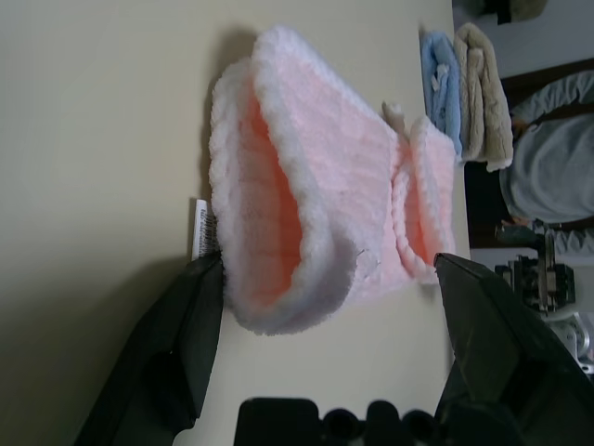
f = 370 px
Work out how far the surface at (571, 197) is from the camera's viewpoint. Round it. Reply in plain English.

The camera depth at the surface at (571, 197) is 115 cm.

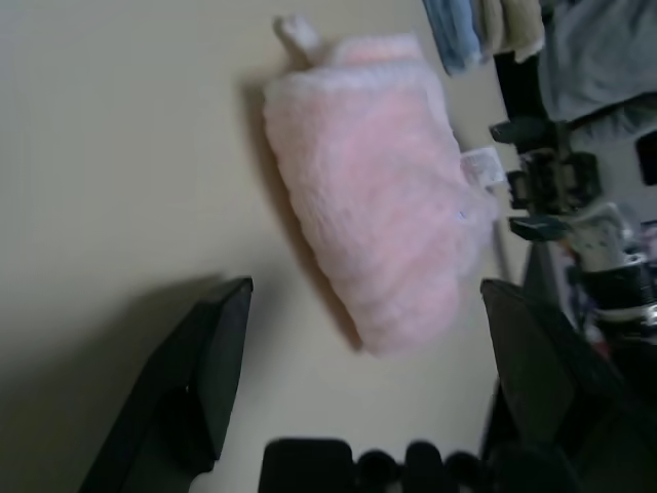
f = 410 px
Work out how far the surface at (322, 297) is from the camera's viewpoint. Round it. Reply in plain English.

The camera depth at the surface at (322, 297) is 19 cm.

